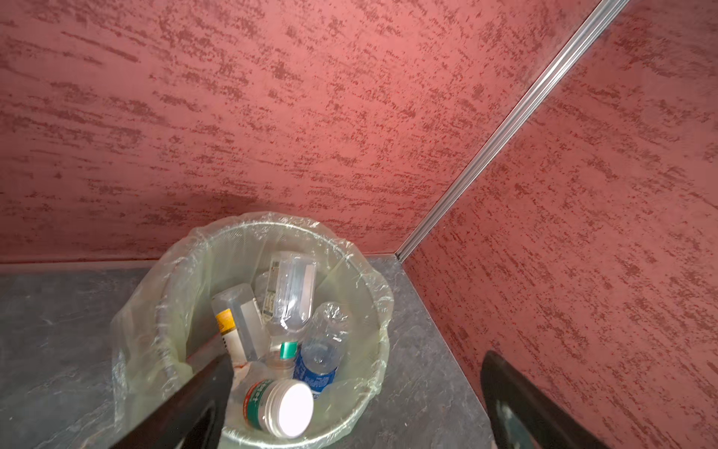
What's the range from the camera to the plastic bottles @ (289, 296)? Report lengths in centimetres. around 35.7cm
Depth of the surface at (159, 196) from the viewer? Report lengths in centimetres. around 45.8cm
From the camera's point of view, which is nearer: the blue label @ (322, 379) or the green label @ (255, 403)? the green label
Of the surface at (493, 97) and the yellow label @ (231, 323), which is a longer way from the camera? the surface at (493, 97)
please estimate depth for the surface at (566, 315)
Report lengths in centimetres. around 61.8cm
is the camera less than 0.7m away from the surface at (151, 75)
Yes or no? yes
